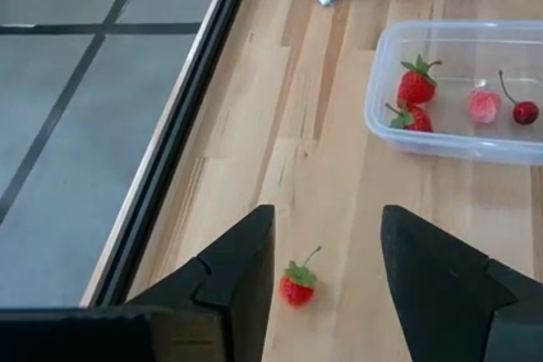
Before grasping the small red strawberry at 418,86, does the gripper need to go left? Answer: no
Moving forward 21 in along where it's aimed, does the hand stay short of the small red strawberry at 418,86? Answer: no
